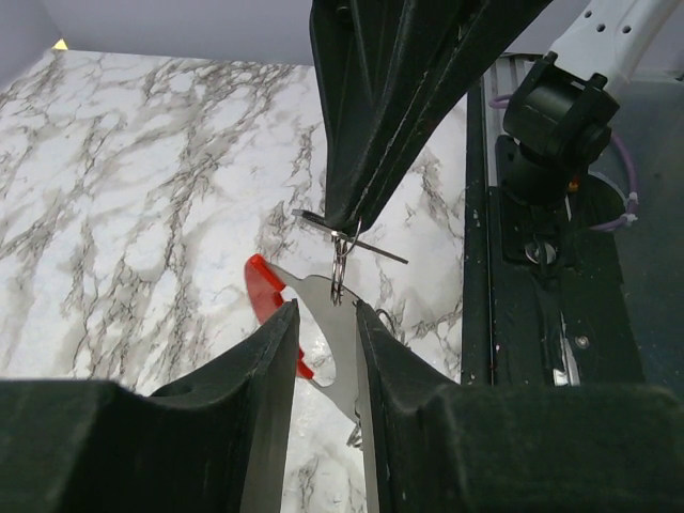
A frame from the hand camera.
Input: Report the depth value at the spot at (182, 112).
A. 126.4 cm
B. 59.5 cm
C. 28.1 cm
Output: B.
Input: Report the depth value at the spot at (448, 20).
A. 6.2 cm
B. 16.7 cm
C. 27.4 cm
D. 10.2 cm
Output: D.
Input: Say the depth of the spot at (576, 188).
A. 91.9 cm
B. 13.7 cm
C. 48.7 cm
D. 25.8 cm
Output: C.
Input: How far does the camera sit from the spot at (188, 319)?
A. 39.6 cm
B. 69.1 cm
C. 22.7 cm
Output: A.
Input: Please estimate how far the spot at (448, 20) lies from the spot at (490, 331).
A. 50.4 cm
B. 76.6 cm
C. 116.6 cm
D. 33.1 cm
Output: D.
Input: What's the camera's distance to the spot at (635, 325)?
A. 22.6 cm
B. 37.8 cm
Output: B.
